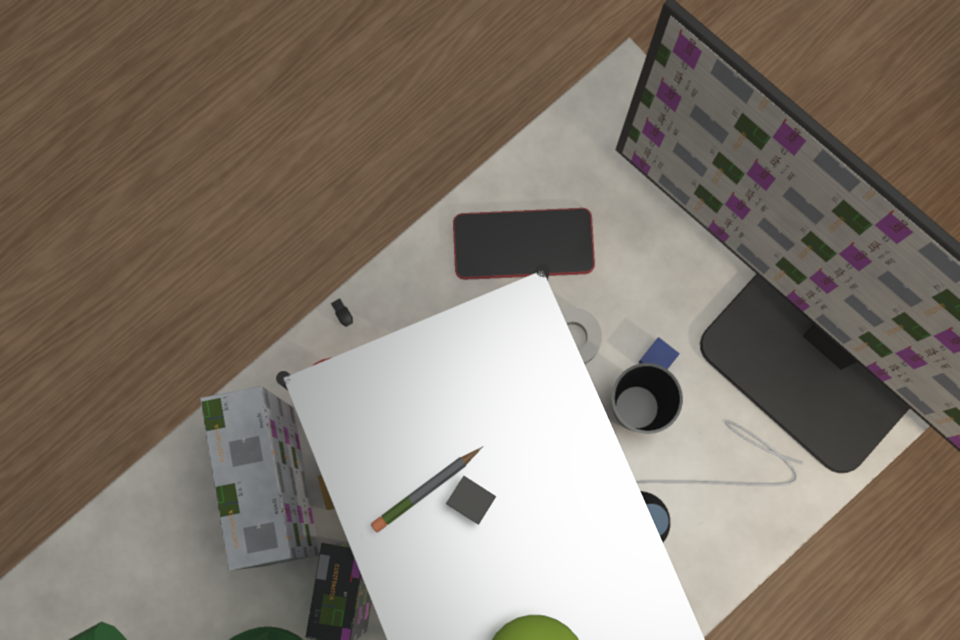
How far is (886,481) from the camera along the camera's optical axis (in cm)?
219.8

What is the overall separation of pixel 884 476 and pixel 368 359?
1.536 meters

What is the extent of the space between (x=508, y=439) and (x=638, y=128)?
18.79 inches

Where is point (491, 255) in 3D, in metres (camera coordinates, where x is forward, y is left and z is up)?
(1.441, -0.013, 0.072)

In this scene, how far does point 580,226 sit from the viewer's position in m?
1.446

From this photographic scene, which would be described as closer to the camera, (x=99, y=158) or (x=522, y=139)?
(x=522, y=139)

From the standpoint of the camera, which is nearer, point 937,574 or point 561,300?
point 561,300

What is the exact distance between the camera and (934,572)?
2173 millimetres

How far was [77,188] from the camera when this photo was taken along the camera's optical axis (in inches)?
90.18

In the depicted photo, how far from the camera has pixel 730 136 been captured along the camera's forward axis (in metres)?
1.095

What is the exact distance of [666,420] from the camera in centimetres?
134.4

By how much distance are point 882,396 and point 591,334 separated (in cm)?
32.3

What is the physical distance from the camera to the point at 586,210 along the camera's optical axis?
1.449m

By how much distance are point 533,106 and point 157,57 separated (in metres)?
0.680

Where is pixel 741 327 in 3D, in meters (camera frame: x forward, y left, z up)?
(1.425, -0.287, -0.008)

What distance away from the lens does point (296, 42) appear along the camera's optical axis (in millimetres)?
2333

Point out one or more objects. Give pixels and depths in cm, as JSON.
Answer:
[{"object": "pencil", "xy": [423, 491], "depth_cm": 86.4}, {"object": "phone", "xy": [523, 243], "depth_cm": 144.3}]

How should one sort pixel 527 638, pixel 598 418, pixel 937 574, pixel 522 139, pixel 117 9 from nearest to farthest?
pixel 527 638 → pixel 598 418 → pixel 522 139 → pixel 937 574 → pixel 117 9
